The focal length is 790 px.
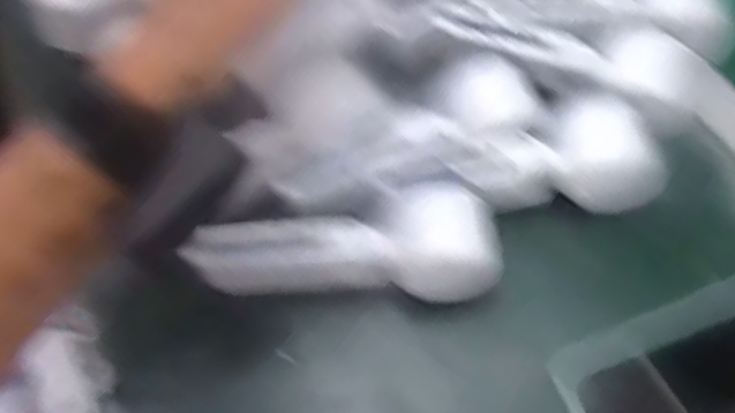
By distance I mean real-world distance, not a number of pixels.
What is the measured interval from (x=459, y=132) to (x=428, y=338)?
124 mm

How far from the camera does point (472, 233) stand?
0.44 metres

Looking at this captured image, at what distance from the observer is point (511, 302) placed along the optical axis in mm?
456

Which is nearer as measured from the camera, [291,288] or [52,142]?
[52,142]

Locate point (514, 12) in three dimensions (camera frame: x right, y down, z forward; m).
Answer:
(0.099, -0.129, 0.513)

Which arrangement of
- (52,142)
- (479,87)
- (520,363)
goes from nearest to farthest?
(52,142)
(520,363)
(479,87)

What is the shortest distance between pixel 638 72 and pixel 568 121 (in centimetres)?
5.9

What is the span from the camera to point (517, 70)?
1.579ft

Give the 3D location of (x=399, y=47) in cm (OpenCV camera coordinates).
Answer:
(2.2, -10.0, 49.5)

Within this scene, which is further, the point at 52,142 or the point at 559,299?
the point at 559,299

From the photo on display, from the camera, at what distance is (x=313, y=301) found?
1.509ft

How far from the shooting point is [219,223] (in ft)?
1.47

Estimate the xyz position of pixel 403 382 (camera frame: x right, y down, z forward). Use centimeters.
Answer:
(2.1, 9.8, 44.2)

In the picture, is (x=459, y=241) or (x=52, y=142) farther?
(x=459, y=241)

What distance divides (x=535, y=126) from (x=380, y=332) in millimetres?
154

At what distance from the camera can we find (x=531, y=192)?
18.24 inches

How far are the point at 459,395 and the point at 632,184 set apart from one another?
0.539 feet

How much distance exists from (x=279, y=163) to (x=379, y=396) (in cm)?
14.5

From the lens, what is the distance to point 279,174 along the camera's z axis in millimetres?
465

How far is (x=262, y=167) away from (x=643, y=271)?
23.7cm

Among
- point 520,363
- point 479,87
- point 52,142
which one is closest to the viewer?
point 52,142

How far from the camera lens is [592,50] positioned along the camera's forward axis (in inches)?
19.31

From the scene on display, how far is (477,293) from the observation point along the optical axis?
45.1 cm
